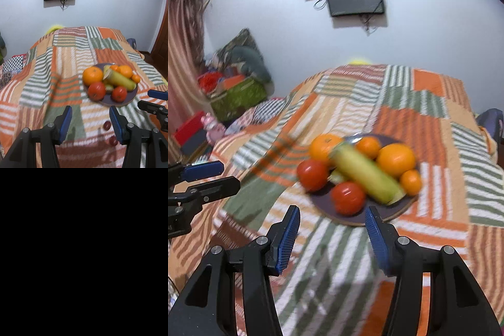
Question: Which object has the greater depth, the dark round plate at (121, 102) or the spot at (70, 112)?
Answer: The dark round plate at (121, 102)

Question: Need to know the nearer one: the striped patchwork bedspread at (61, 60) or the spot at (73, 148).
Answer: The spot at (73, 148)

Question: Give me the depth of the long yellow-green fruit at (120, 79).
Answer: 24.2cm

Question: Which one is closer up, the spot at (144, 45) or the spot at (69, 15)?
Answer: The spot at (69, 15)

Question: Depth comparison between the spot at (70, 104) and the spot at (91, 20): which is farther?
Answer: The spot at (91, 20)

